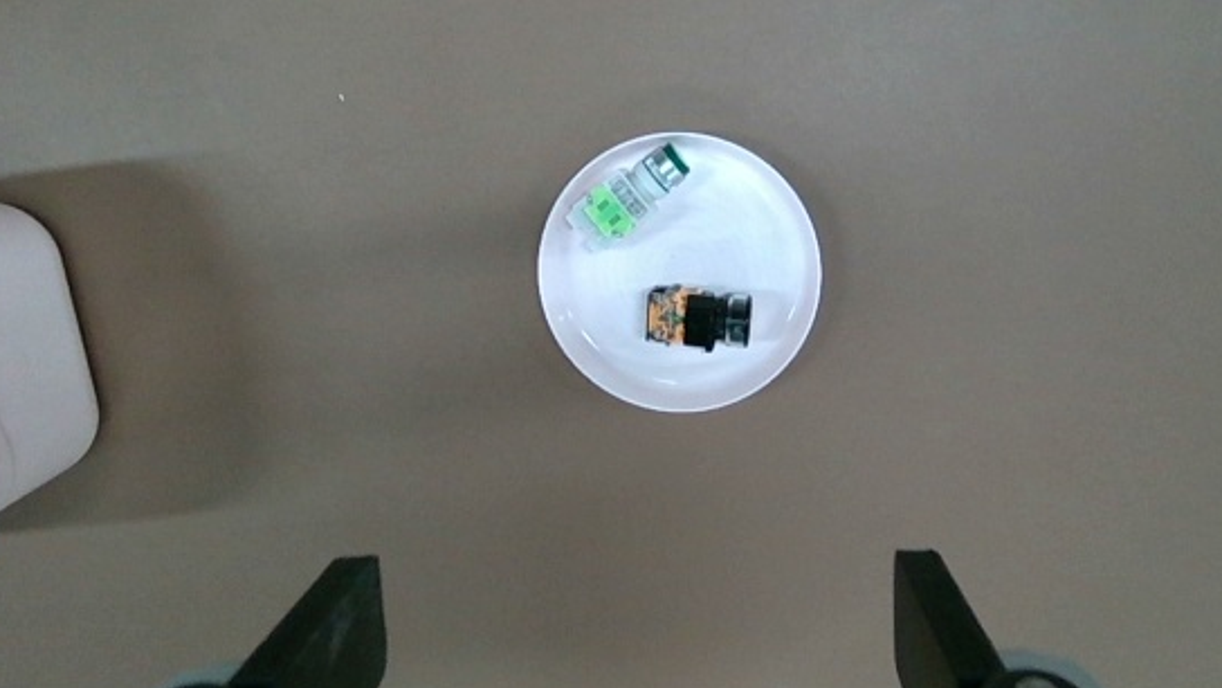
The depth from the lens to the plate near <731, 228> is 56.4 centimetres.
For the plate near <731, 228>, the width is 18.2 centimetres.
